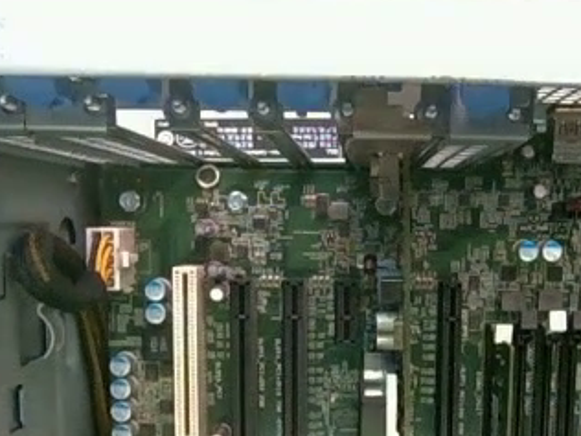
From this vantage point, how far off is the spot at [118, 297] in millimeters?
~296 mm
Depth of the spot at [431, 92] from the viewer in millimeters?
~177 mm
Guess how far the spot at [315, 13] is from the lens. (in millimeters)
~139 mm
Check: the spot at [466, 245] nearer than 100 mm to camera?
no
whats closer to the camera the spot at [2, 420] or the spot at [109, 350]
the spot at [2, 420]
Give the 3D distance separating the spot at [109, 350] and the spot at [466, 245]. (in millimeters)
~148 mm
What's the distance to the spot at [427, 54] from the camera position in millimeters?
~137 mm
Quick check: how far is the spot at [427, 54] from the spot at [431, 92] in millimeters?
~42 mm
